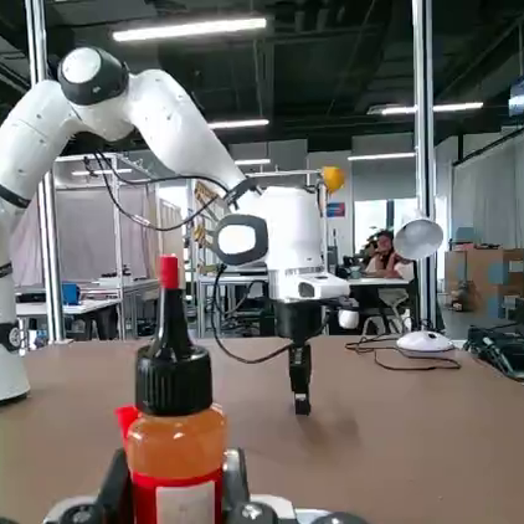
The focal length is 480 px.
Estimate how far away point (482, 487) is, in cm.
52.0
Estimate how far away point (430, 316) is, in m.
1.37
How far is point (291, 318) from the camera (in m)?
0.71
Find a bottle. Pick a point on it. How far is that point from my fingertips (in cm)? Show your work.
Where the fingertips would meet: pixel (182, 468), depth ≈ 15.6 cm
Bottle: pixel (175, 441), depth ≈ 12.0 cm
Forward = object depth − fingertip depth = 12.0 − 15.6 = -3.6 cm
Right of the fingertips ≈ 0.0 cm
Down from the fingertips ≈ -1.9 cm
Distance = √(forward² + right² + down²) = √((-3.6)² + 0.0² + (-1.9)²) = 4.1 cm
